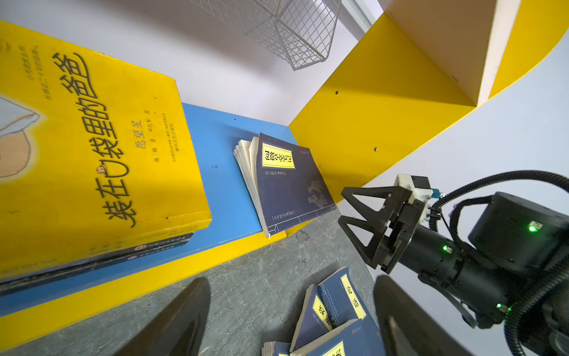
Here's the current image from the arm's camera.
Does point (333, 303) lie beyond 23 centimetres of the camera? Yes.
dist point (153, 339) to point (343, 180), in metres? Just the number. 0.359
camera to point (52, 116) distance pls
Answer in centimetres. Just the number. 12.8
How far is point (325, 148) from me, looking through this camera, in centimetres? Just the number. 40.8
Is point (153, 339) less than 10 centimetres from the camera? Yes.
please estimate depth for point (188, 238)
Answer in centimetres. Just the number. 18.6
